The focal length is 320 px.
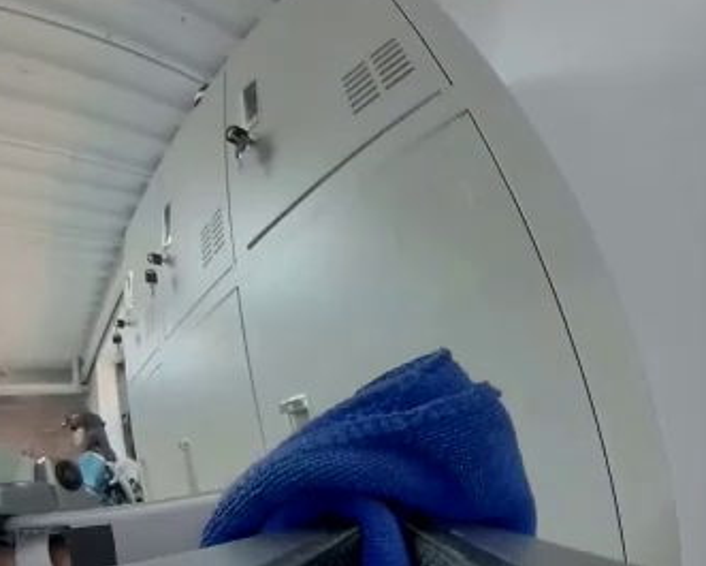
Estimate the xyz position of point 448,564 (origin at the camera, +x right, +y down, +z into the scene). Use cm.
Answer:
(2.4, 7.3, 6.2)

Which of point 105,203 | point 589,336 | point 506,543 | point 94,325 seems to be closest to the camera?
point 506,543

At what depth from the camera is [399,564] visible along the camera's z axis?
7.5cm

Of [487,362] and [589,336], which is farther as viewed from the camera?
[487,362]

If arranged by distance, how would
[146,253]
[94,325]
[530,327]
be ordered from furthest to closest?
[94,325]
[146,253]
[530,327]

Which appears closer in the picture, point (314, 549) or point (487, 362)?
point (314, 549)

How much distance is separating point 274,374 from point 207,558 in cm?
25.0

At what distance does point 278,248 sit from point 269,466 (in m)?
0.261

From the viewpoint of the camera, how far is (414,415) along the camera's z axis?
0.090m

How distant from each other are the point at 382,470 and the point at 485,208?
0.555 ft

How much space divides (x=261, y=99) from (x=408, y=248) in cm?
33.7

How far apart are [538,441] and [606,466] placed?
4.0 centimetres

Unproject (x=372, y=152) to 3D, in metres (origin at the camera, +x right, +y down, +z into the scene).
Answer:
(0.015, -0.109, 0.268)

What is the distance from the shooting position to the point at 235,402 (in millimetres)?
342

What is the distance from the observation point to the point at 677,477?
3.72 inches

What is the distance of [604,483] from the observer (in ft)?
0.380

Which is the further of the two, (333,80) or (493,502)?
(333,80)

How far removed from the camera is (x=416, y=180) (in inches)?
9.18

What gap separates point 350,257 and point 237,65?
47.8 cm

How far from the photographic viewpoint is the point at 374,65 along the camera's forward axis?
0.289 metres

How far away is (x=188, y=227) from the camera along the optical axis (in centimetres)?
50.7

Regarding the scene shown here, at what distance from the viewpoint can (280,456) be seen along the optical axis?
92mm

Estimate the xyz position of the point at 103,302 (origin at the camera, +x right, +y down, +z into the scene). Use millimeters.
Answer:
(-2286, 86, 2621)
